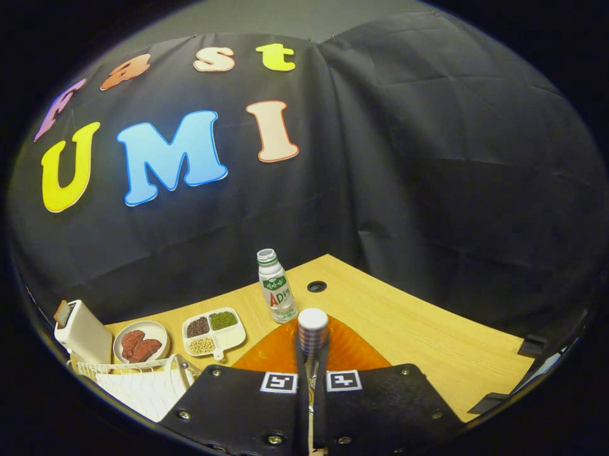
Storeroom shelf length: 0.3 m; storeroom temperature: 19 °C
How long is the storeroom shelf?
The storeroom shelf is 0.3 m long.

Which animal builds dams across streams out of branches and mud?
Beavers build dams out of branches and mud.

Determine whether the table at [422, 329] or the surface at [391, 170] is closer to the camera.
The table at [422, 329].

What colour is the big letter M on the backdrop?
The letter M is blue.

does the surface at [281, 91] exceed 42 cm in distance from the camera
Yes.

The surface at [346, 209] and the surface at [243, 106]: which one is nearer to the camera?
The surface at [243, 106].

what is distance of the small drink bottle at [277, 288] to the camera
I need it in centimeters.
39 cm.

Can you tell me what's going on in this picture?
A fisheye view from a gripper shows a wooden table with a bottle, food on dishes and a white wire basket, in front of a black cloth with colourful letters spelling "Fast UMI".

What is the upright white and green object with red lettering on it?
It's a bottle.

